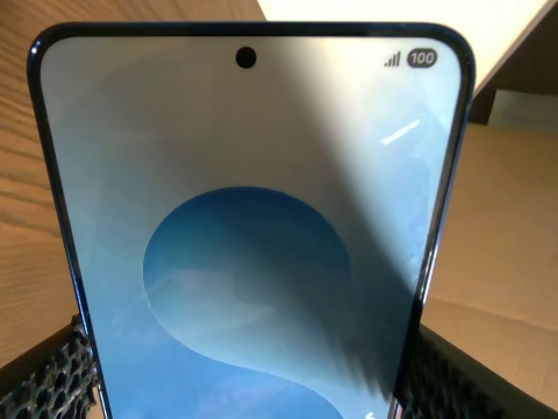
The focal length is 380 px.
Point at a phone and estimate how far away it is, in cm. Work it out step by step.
Pixel: (251, 140)
Endpoints: (59, 221), (441, 221)
Size in pixels = 441 − 59 = 382 px
True size ≈ 7.6 cm
Depth = focal length × true size / size in pixels = 380 × 7.6 / 382 = 7.6 cm
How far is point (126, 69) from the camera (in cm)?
6.5
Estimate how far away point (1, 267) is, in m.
0.253
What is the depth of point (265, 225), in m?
0.075
